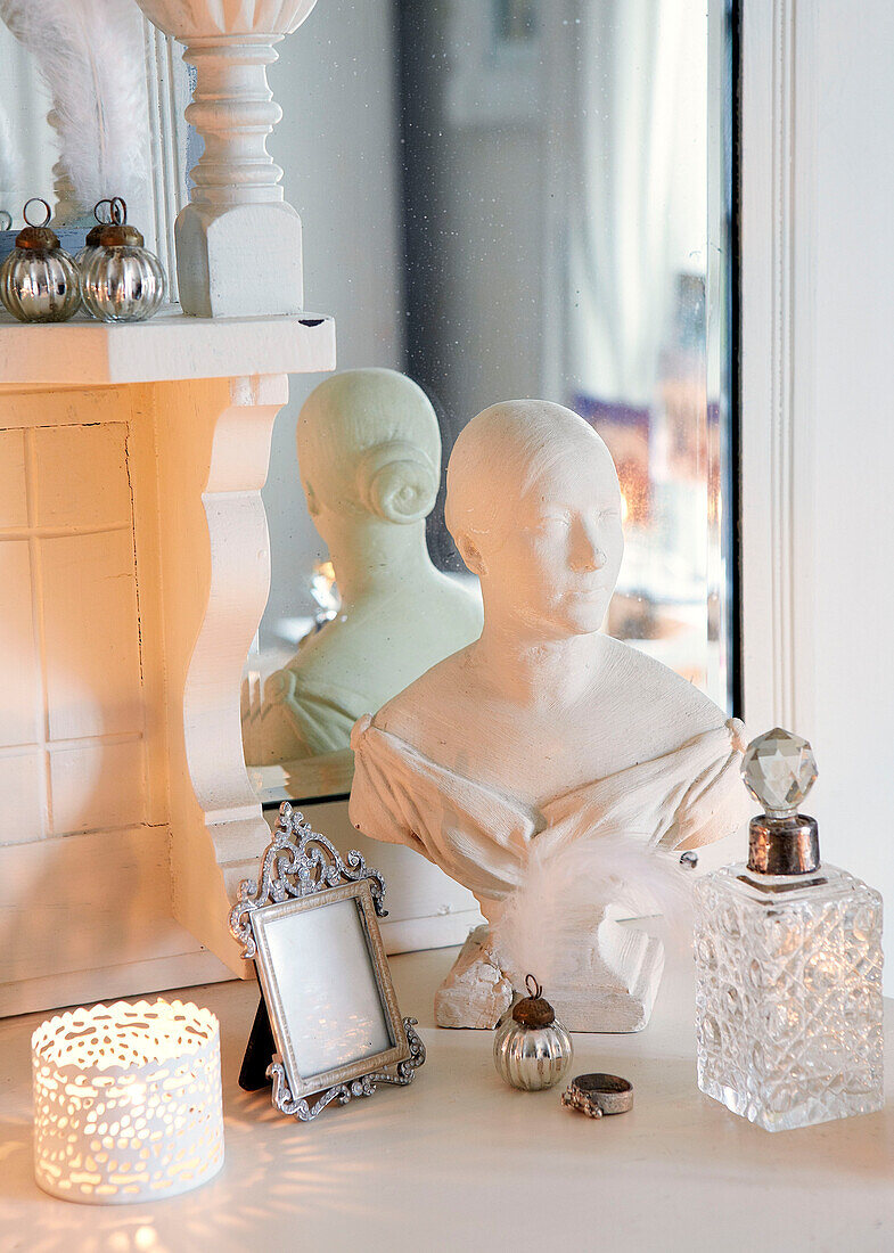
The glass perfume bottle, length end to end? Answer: I make the glass perfume bottle about 14.6 cm.
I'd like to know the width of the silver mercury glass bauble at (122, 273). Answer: Maybe 3.0 cm.
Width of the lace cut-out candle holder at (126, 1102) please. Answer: That'd be about 7.6 cm.
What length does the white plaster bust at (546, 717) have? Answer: It's about 25.3 cm long.
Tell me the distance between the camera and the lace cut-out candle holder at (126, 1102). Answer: Roughly 86.0 cm.
